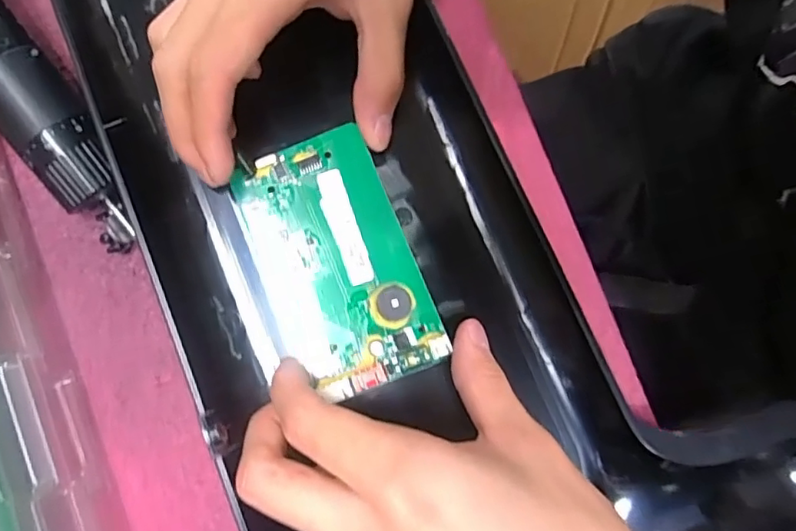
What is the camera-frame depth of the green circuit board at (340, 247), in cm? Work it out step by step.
Edges: (284, 148), (386, 384)
Real size parallel to the image plane ≈ 10.7 cm
Apparent size = √((386 − 284)² + (384 − 148)²) = 257 px
Focal length ≈ 570 px
Depth = focal length × real size ÷ apparent size = 570 × 10.7 ÷ 257 = 23.7 cm
